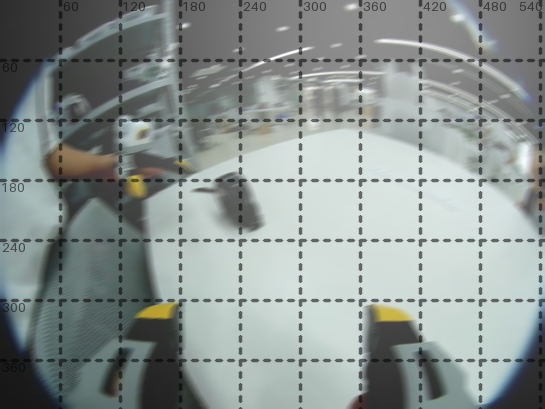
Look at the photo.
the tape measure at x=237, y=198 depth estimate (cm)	30.6
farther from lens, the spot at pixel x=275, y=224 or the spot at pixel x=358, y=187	spot at pixel x=358, y=187
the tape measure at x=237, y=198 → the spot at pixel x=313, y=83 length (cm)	670.2
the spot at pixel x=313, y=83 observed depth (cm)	495.4
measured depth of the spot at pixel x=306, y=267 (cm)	22.5
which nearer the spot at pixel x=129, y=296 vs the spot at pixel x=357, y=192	spot at pixel x=129, y=296
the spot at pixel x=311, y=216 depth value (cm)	31.0
